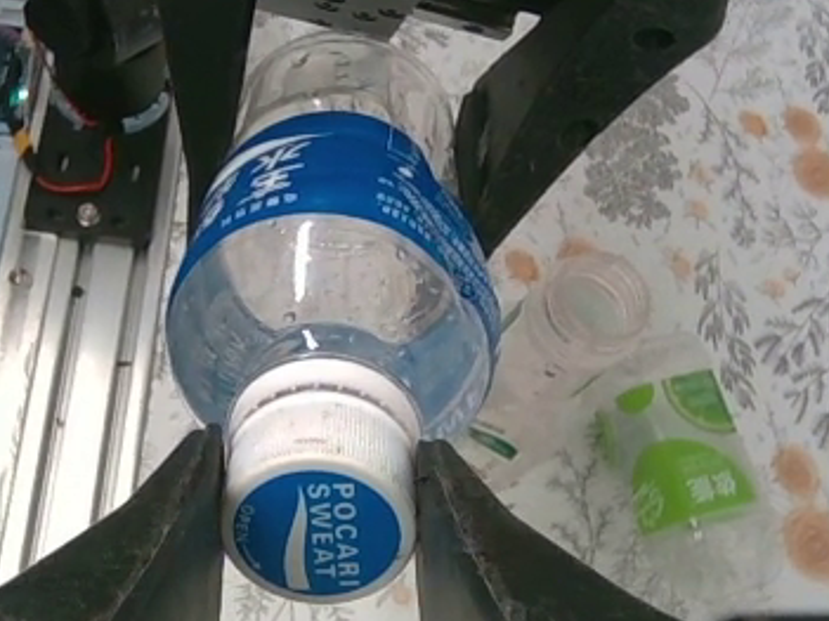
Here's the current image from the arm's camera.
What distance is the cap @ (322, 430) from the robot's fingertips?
0.015 m from the fingertips.
